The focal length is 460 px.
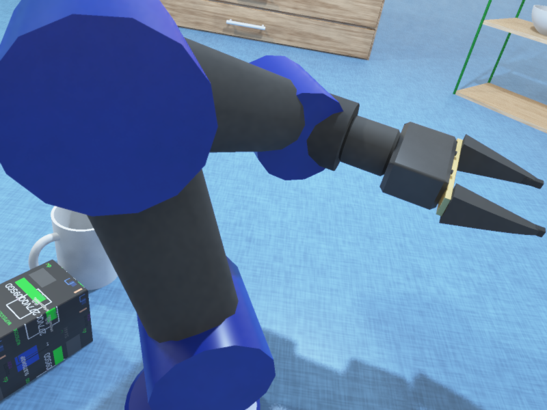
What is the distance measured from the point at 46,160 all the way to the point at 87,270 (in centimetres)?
39.0

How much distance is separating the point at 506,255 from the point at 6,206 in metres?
0.798

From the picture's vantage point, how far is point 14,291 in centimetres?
45.7

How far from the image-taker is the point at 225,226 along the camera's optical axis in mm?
727

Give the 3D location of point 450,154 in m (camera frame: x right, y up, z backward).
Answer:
(0.173, 0.050, -0.453)

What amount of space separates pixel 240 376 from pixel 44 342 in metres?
0.229

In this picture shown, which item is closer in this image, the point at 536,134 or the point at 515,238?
the point at 515,238

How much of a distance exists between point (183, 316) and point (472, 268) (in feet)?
1.856

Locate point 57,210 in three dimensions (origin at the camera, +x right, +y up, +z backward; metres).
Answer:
(-0.261, -0.007, -0.557)

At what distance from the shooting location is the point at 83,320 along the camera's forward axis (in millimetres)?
489

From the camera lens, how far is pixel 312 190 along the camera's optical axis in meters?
0.855

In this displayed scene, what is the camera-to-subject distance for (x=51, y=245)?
63.3cm

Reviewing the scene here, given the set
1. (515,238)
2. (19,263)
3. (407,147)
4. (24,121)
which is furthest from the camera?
(515,238)

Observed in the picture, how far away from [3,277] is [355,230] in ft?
1.687

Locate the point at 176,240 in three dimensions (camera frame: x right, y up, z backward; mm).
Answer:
(-58, -21, -277)

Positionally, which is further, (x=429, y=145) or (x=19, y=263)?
(x=19, y=263)

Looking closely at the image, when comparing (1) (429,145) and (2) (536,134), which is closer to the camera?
(1) (429,145)

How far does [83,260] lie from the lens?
0.550 metres

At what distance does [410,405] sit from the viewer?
51.3 cm

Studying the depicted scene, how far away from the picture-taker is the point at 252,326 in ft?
1.171

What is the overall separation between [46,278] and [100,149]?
32.5 centimetres

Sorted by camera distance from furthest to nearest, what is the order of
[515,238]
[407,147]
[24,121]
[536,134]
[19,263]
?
1. [536,134]
2. [515,238]
3. [19,263]
4. [407,147]
5. [24,121]

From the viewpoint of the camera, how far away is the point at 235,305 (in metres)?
0.359
